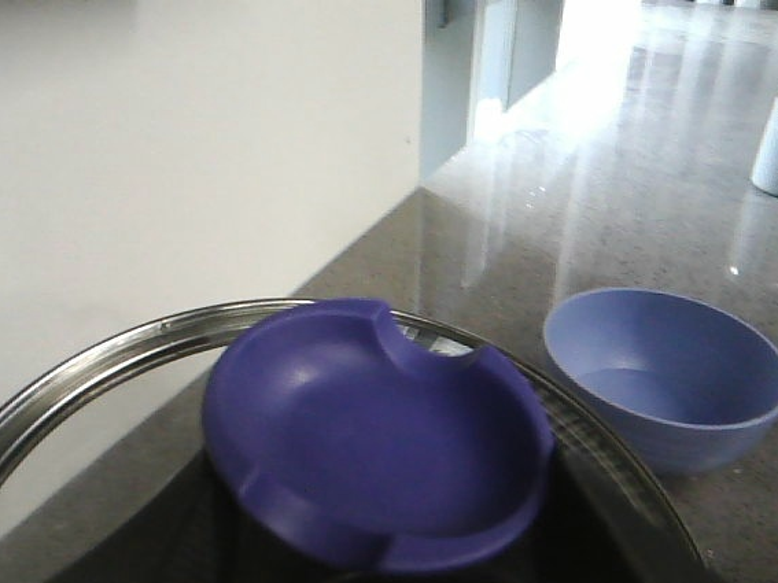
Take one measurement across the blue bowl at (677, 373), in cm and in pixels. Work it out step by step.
True span: about 14.7 cm
Opposite edges: (593, 291), (754, 446)
Span in pixels = sqrt((754 - 593)^2 + (446 - 291)^2) = 223 px
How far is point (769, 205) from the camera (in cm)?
79.2
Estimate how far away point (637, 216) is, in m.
0.760
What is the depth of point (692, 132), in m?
1.012
